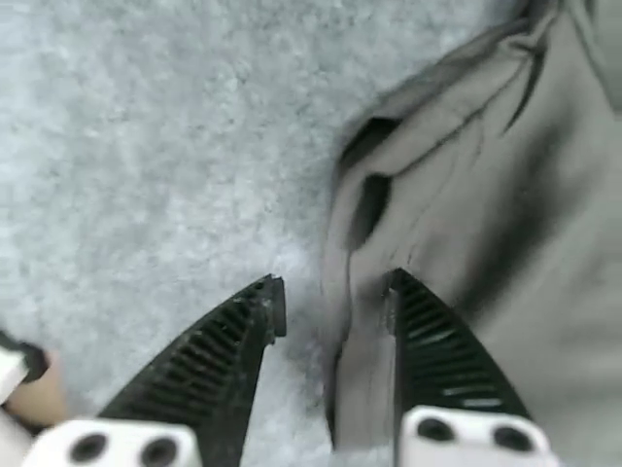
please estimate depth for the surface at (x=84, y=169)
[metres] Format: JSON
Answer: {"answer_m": 0.12}
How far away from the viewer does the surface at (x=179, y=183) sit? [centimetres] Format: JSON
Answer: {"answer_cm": 12}
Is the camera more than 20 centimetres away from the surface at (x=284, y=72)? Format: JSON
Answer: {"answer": false}
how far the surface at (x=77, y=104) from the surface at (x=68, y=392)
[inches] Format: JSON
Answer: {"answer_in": 4}
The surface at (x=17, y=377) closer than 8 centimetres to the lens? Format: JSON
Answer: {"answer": false}
